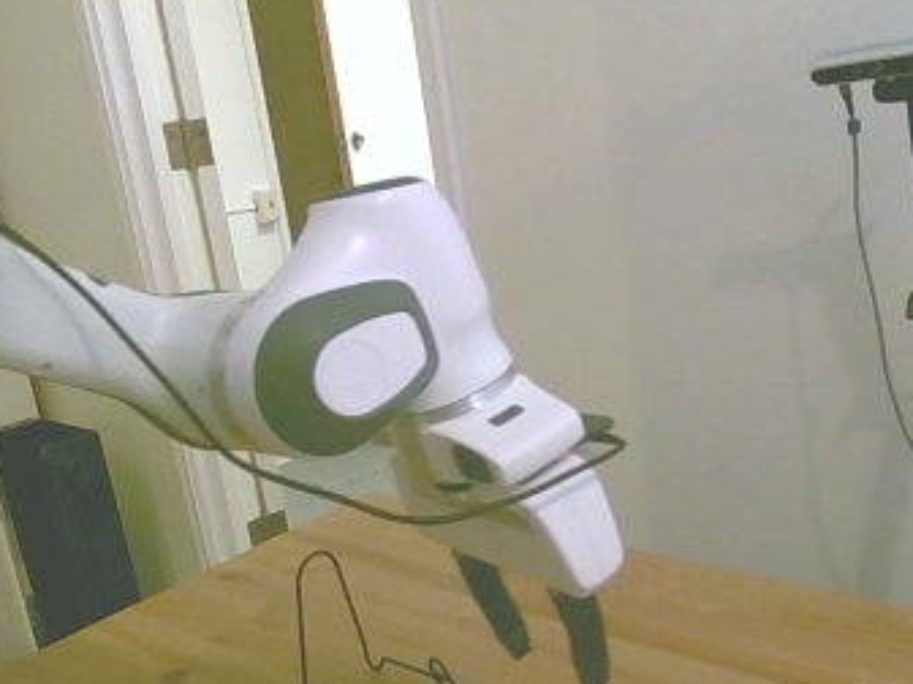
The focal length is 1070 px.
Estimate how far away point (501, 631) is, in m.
0.747
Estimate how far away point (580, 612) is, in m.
0.659
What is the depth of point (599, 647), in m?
0.678
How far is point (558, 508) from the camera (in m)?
0.596
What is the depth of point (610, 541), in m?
0.614
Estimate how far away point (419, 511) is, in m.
0.741
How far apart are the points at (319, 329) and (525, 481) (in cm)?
14.7
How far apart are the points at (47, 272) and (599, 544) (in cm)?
33.3
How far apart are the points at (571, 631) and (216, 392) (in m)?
0.262
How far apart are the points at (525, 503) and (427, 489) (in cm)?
14.0
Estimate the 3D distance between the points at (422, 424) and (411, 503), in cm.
13.8
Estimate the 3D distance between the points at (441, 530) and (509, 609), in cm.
7.8
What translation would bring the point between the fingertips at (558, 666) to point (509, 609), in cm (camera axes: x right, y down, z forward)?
-3.4, -3.4, 2.2
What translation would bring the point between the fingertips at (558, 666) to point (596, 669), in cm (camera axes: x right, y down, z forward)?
2.3, -1.1, -4.6
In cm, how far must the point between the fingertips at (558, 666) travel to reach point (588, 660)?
5.9
